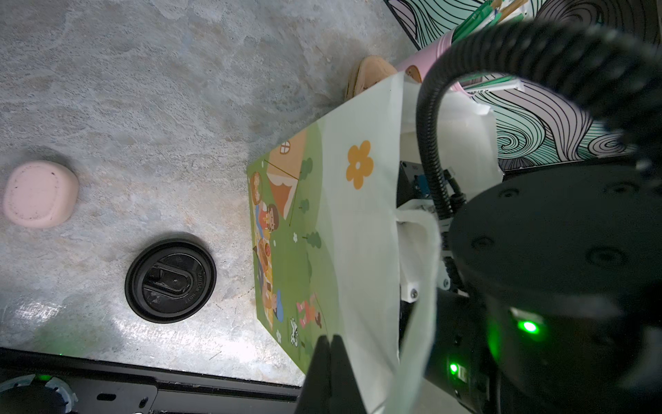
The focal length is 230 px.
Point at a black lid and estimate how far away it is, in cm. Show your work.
Position in the image: (171, 276)
Edges: (139, 255), (201, 307)
Span in the image = √((201 − 139)² + (307 − 255)²) = 81 px
Physical span ≈ 8.8 cm
Distance from the camera = focal length × physical span ÷ span in the image = 230 × 8.8 ÷ 81 = 25.0 cm
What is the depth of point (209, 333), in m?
0.305
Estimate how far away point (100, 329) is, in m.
0.248
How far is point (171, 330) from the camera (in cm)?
28.2
